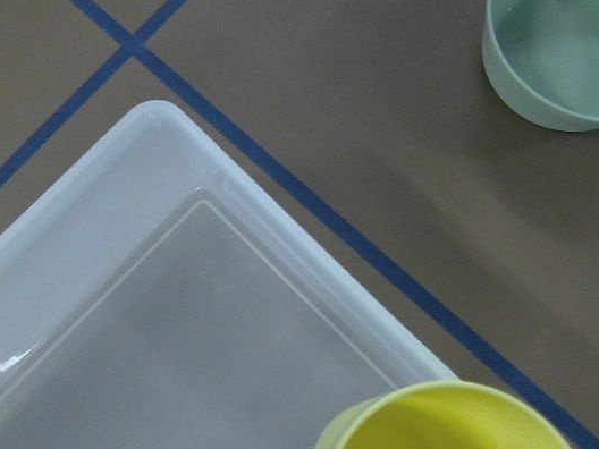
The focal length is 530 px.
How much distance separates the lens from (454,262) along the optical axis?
0.975 feet

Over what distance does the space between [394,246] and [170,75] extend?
170 mm

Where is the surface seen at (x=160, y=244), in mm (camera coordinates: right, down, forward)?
(-80, 11, 301)

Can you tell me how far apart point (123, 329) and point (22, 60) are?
0.595 feet

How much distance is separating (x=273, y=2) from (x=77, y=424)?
0.895 ft

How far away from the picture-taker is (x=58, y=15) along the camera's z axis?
1.082 feet

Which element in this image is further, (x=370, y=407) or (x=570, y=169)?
(x=570, y=169)

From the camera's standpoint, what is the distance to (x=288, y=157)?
310 millimetres

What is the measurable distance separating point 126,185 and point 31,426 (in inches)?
5.64

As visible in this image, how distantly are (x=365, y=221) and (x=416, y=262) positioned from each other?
3.6 centimetres

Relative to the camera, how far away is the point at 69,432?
282mm

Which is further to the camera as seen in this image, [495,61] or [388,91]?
[388,91]

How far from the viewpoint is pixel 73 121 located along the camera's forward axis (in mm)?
316

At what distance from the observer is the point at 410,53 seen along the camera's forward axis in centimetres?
32.1

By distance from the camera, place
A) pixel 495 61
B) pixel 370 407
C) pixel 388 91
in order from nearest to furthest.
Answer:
pixel 370 407, pixel 495 61, pixel 388 91

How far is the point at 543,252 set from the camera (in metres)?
0.298

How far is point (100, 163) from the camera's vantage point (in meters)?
0.219

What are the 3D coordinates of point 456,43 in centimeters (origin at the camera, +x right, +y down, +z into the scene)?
(9.4, -10.9, 32.2)

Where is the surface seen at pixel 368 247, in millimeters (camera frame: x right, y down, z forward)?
(39, 13, 299)

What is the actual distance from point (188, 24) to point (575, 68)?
0.234m

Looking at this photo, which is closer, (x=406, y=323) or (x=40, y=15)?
(x=406, y=323)

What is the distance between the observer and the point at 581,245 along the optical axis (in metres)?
0.298

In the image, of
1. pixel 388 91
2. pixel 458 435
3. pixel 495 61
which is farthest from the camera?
pixel 388 91
